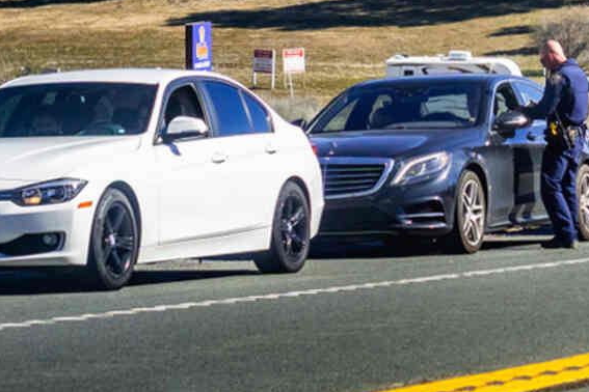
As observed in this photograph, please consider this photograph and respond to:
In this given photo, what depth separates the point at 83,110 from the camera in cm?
1259

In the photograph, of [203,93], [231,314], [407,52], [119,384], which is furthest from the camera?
[407,52]

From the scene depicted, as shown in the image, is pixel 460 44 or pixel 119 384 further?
pixel 460 44

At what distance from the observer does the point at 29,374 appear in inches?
318

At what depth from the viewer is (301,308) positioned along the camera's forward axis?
10.6 metres

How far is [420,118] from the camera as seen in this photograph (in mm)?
15815

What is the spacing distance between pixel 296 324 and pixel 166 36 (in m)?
65.8

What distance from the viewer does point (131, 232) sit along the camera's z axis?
11.7m

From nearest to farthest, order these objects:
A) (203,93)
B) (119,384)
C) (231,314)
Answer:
(119,384)
(231,314)
(203,93)

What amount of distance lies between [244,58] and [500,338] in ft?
194

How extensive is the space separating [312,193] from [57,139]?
240 centimetres

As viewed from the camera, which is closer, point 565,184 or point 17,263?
point 17,263

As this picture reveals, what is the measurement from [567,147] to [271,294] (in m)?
4.34

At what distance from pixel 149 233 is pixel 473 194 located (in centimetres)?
395

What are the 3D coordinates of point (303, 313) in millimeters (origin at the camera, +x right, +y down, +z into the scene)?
(58, 716, 10330)

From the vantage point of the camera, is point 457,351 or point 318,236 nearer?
point 457,351

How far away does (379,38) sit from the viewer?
75.1 metres

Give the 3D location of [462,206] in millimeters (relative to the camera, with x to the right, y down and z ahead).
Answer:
(1460, 95, 14634)

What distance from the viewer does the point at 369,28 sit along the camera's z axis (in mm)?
78404

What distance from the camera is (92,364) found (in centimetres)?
836

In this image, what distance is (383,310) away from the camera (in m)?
10.5

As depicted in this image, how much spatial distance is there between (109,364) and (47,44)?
64.2m

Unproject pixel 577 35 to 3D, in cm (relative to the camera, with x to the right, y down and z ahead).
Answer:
(1187, -673, 7039)
